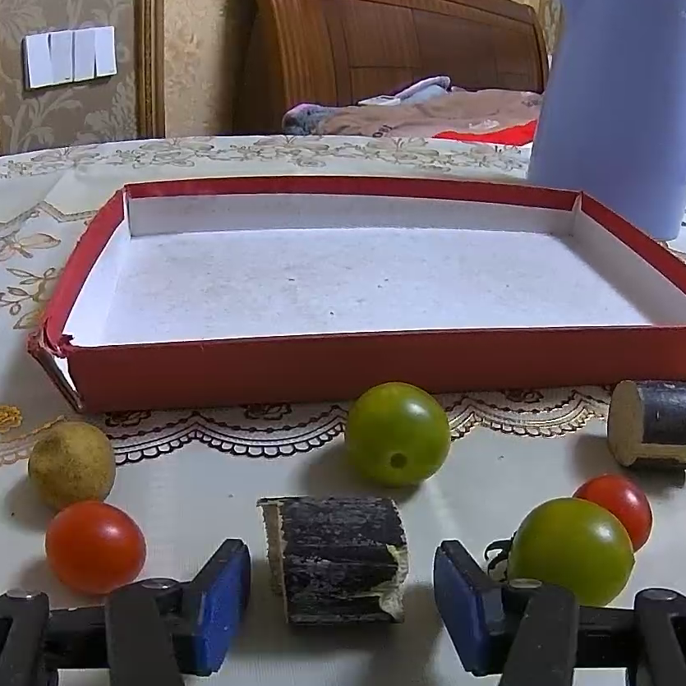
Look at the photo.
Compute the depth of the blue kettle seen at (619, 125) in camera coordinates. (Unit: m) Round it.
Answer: 0.42 metres.
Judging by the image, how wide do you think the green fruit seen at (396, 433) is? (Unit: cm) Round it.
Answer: Something like 3 centimetres.
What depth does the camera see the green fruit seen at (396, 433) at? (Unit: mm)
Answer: Around 192 millimetres.
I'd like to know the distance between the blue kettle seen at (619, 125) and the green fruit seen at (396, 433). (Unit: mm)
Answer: The distance is about 391 millimetres.
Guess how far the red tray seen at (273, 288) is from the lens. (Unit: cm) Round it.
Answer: 32 centimetres, roughly.
